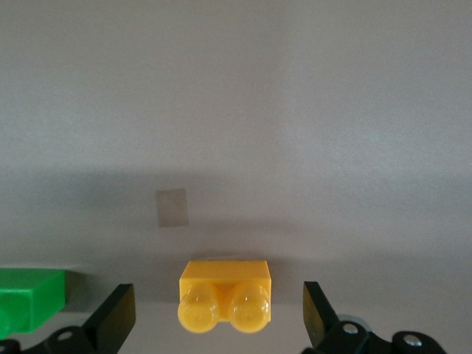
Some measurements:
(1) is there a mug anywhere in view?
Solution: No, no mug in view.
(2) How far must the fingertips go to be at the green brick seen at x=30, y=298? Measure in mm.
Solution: About 136 mm
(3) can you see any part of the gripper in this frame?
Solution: Yes, its black fingers show along the bottom edge.
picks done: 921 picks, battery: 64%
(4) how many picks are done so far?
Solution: 921 picks
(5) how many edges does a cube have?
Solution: 12 edges
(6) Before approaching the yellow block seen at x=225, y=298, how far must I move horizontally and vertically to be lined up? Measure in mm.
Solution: Right by 1 mm and down by 20 mm
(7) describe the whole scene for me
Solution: A yellow toy brick with rounded studs sits on a plain grey surface between two black gripper fingers. Part of a green brick shows at the left edge, and there's a small brownish square patch on the surface further up.
